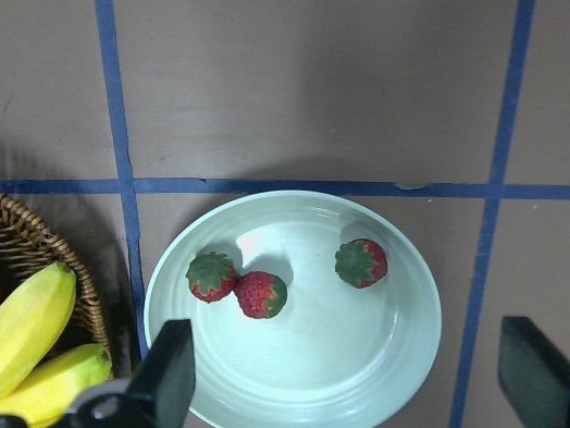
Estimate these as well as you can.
Camera-to-pixel (383, 64) range? Tell me briefly. Answer: Roughly 29.5 cm.
closest to cam between pixel (148, 98) and pixel (128, 288)? Answer in a sentence. Answer: Pixel (148, 98) is closest.
How far does the camera sit from pixel (496, 386)? Tell me briefly. Answer: Around 37.9 cm.
Let me know the depth of the plate near (409, 363). Answer in a sentence. Answer: I'd estimate 35.4 cm.
What's the as-the-crow-flies distance from the plate near (409, 363) to pixel (56, 305)? Tell me briefly. Answer: roughly 23.1 cm
If I'm looking through this camera, how far away is pixel (215, 43)? Answer in a sentence. Answer: I'd say 29.7 cm.
Would pixel (346, 74) be more than 10 cm from the camera in this shot? Reply YES or NO. Answer: YES.
How far into the scene is pixel (56, 305), counting from the camera? Tell me briefly. Answer: Maybe 30.0 cm.
